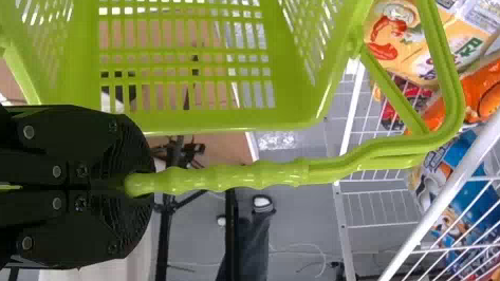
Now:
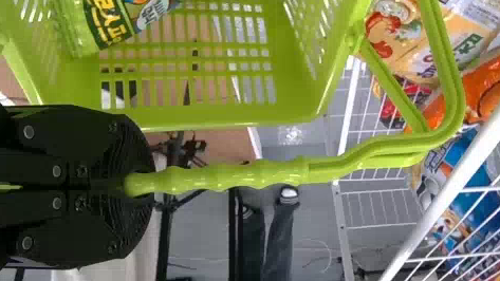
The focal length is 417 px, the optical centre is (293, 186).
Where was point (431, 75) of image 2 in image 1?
[433, 77]
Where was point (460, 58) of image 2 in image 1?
[461, 61]
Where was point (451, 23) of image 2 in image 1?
[454, 28]
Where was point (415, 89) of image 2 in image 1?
[416, 91]
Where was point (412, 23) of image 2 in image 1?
[417, 27]
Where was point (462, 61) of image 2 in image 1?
[463, 64]
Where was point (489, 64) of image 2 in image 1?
[489, 67]
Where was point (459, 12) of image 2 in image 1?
[461, 17]
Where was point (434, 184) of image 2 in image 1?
[434, 183]
